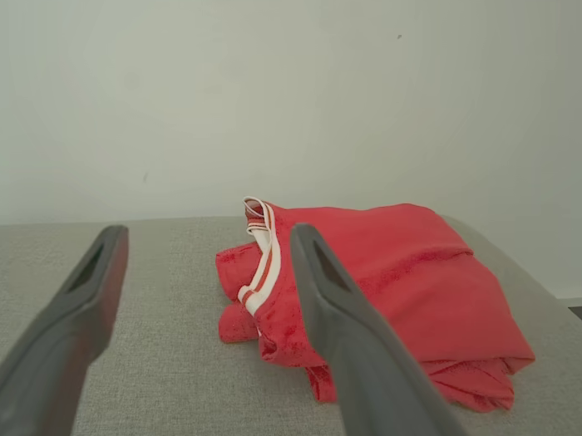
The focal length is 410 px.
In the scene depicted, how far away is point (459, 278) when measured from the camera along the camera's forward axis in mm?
320

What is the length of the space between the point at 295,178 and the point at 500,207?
36.0 centimetres

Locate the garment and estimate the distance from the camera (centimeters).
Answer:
(405, 286), 29.7 centimeters

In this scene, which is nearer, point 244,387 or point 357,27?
point 244,387

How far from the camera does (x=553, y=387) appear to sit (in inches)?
12.97

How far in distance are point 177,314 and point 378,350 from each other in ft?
0.939

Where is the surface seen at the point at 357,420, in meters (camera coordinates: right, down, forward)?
(0.010, 0.033, 0.071)

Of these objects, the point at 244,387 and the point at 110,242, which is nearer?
the point at 110,242

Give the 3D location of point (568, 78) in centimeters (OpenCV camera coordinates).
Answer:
(41.1, -21.0, 66.3)

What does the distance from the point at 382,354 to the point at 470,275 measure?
28.4cm

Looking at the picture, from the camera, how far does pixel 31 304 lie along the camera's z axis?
0.321 m

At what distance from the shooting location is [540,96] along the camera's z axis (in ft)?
2.194

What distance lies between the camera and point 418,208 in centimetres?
39.0

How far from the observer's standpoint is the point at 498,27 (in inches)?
23.87

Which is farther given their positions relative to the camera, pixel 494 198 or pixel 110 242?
pixel 494 198

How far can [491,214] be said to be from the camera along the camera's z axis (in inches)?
29.93

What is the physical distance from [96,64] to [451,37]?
0.501 metres

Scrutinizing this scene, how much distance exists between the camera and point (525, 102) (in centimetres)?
66.9
